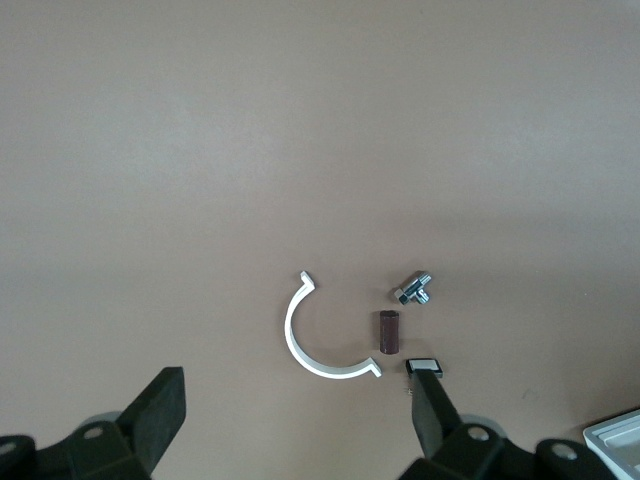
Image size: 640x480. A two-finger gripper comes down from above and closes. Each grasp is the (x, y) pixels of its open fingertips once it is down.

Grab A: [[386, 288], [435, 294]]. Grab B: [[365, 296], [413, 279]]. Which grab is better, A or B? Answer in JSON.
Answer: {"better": "A", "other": "finger_hits_object"}

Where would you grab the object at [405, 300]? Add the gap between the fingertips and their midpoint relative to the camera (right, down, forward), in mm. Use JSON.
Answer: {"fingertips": [[391, 301], [433, 270]], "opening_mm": 79, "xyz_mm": [136, 64, 591]}

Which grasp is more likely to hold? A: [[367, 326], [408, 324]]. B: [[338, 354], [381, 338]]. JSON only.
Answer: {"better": "A", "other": "finger_hits_object"}

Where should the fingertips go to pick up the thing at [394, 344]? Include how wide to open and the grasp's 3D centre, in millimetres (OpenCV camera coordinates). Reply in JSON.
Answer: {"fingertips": [[373, 330], [403, 330]], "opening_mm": 47, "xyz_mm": [101, 134, 602]}

